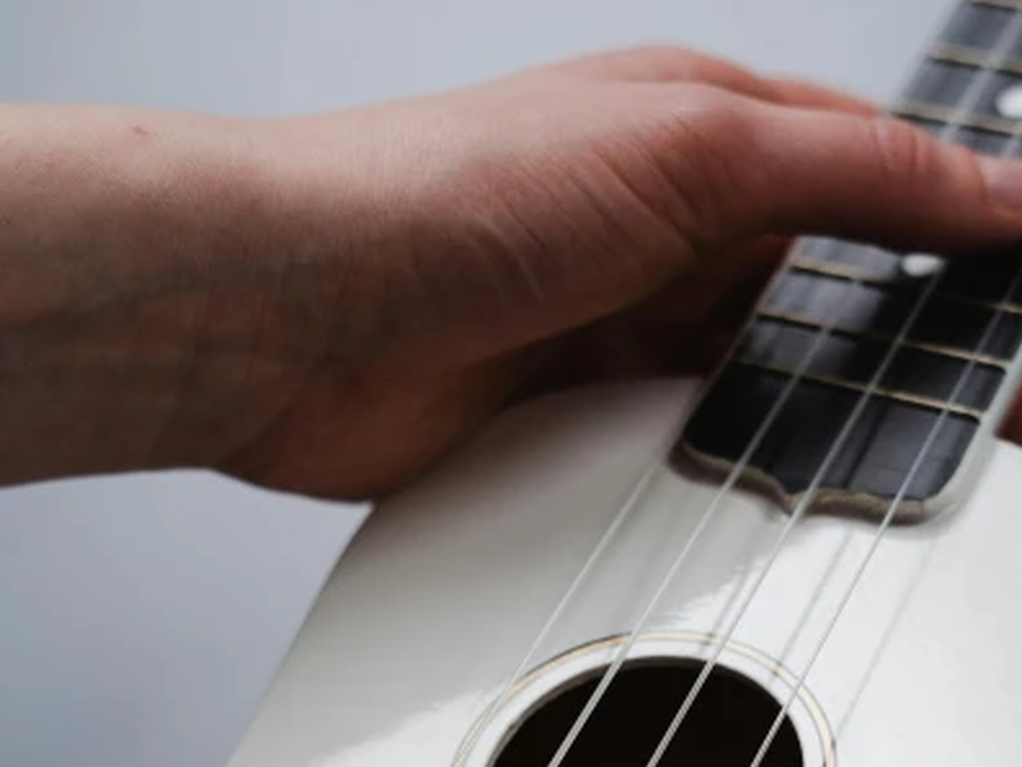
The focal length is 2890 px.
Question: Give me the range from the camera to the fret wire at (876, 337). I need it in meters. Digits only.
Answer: 0.450

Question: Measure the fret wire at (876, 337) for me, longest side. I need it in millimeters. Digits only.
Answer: 41

